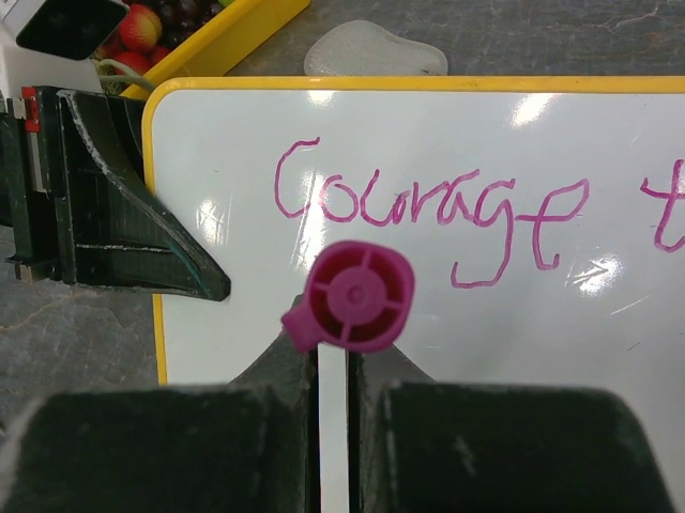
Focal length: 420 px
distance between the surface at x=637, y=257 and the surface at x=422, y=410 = 158 millimetres
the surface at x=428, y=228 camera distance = 181 millimetres
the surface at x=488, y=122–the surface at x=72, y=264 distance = 214 millimetres
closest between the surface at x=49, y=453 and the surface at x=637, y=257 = The surface at x=49, y=453
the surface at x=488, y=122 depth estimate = 164 millimetres
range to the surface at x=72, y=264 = 217 millimetres
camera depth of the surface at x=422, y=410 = 40 millimetres
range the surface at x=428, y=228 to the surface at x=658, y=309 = 93 millimetres
